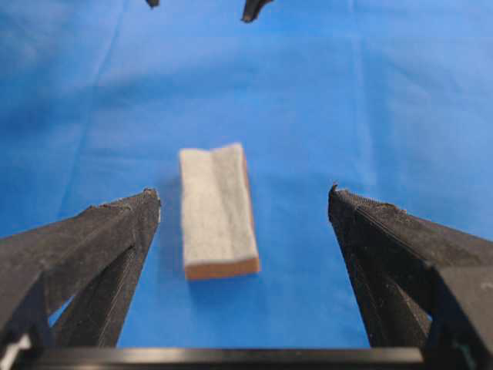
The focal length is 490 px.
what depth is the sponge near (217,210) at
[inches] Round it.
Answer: approximately 14 inches
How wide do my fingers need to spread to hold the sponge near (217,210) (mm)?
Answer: approximately 52 millimetres
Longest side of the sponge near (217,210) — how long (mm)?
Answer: approximately 103 millimetres
